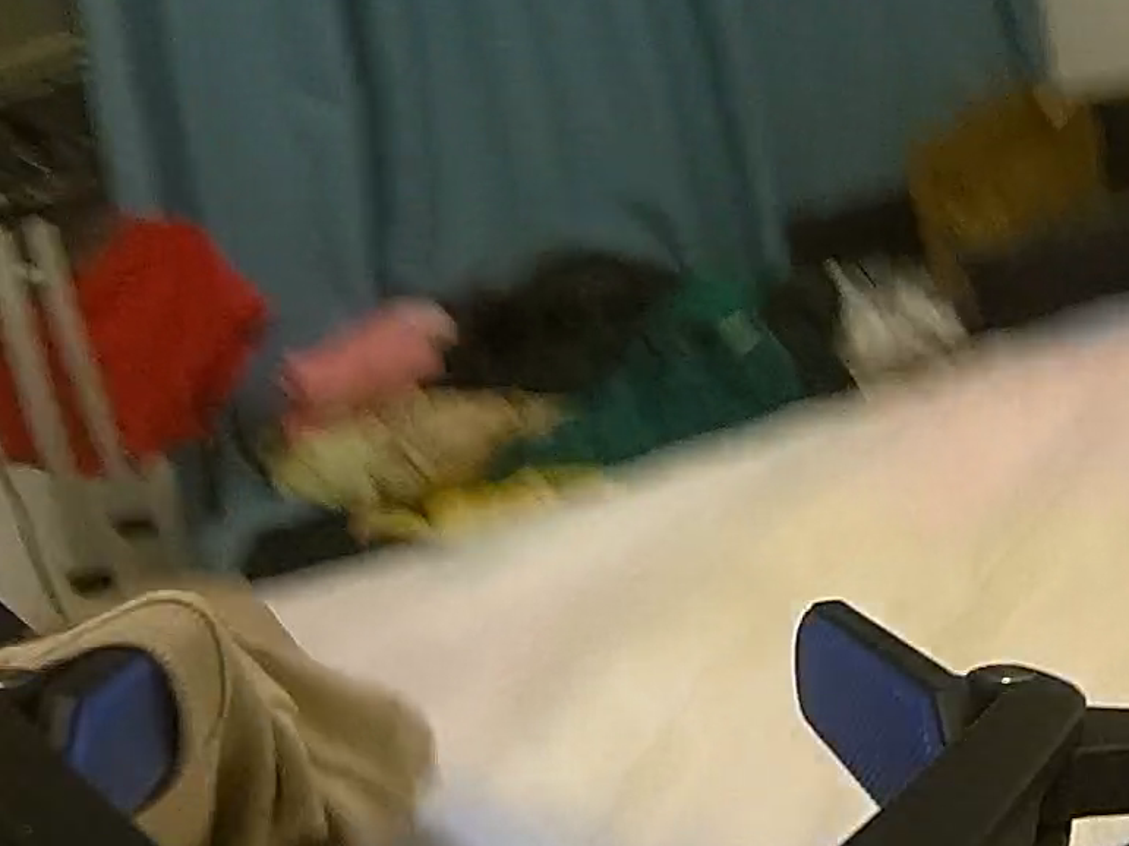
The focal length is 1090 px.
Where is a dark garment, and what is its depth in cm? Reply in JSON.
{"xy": [563, 328], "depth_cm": 136.5}
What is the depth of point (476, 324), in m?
1.405
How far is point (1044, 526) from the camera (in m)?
0.500
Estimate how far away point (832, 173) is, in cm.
172.6
